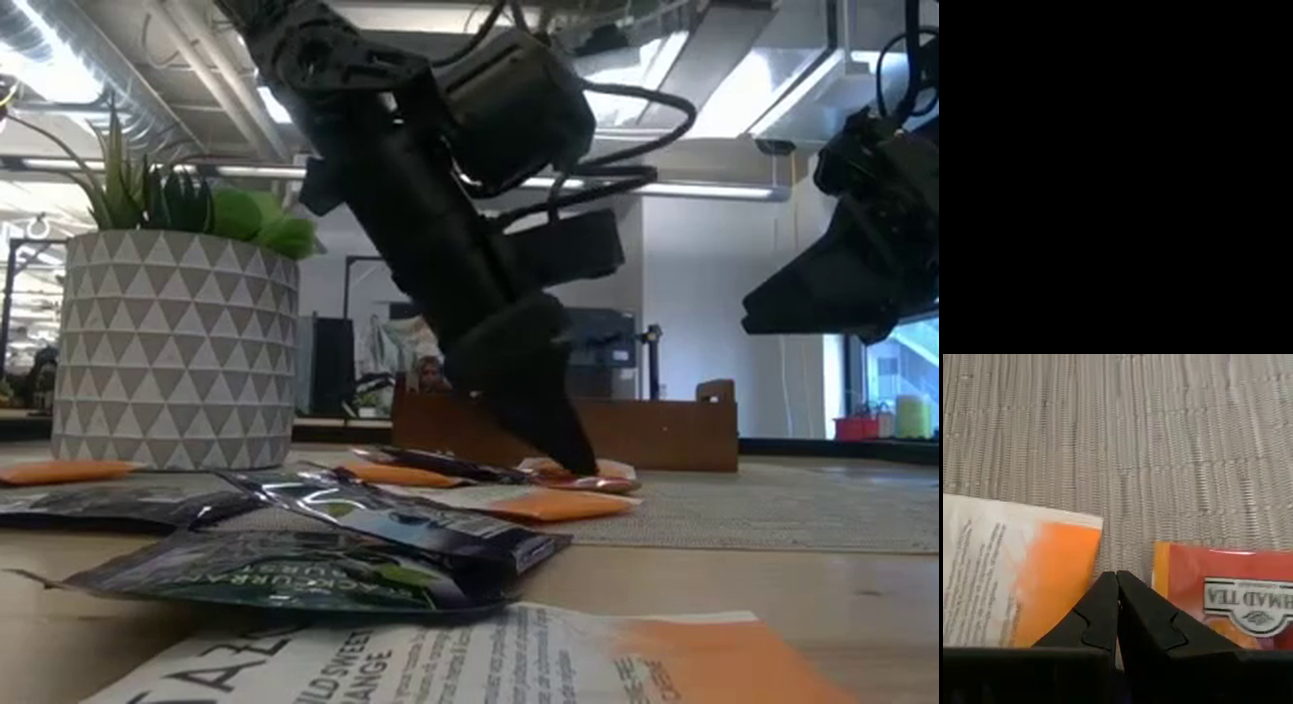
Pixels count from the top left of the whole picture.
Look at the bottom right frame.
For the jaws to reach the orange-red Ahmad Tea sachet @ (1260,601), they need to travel 0.049 m right, 0.004 m down and 0.004 m back.
